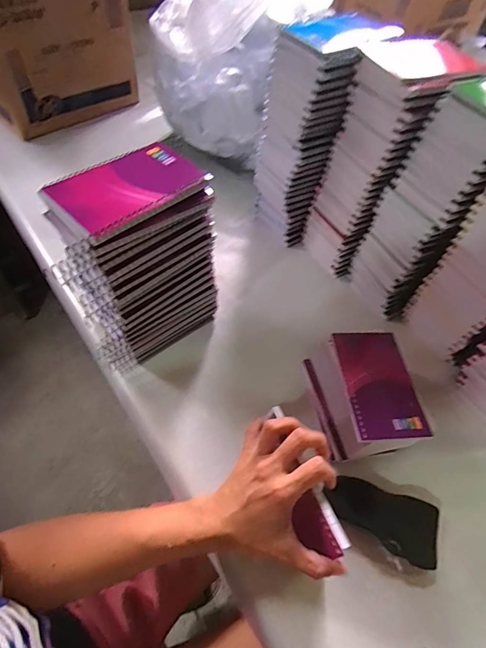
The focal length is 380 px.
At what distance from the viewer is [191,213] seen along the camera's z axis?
1.187 ft

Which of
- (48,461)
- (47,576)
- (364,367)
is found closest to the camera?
(47,576)

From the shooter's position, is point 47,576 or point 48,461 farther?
point 48,461

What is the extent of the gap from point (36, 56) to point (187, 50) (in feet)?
1.009

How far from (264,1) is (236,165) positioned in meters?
0.239

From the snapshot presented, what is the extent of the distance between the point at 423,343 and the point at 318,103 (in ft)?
1.106

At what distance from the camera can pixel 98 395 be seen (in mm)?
1312

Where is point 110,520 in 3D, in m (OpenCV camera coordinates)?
(-0.120, 0.178, 0.348)

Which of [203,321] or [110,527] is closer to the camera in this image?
[110,527]

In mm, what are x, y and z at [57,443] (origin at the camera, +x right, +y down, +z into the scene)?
(-586, 378, 1209)

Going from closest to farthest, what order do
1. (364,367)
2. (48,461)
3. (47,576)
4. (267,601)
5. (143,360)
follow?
(47,576) → (267,601) → (364,367) → (143,360) → (48,461)

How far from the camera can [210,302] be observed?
0.500 metres

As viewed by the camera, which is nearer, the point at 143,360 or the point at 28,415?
the point at 143,360

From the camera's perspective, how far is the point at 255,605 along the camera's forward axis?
0.355 metres

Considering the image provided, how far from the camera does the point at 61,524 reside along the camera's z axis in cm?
34.5

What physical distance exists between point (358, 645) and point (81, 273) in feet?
1.344

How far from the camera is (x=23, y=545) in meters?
0.328

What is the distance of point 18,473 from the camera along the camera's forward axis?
114.8cm

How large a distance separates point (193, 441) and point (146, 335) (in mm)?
134

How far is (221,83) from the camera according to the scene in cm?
57.5

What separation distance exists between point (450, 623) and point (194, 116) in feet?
2.380

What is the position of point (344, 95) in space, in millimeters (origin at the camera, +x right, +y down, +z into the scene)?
(122, -273, 452)

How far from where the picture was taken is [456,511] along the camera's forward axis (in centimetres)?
41.5
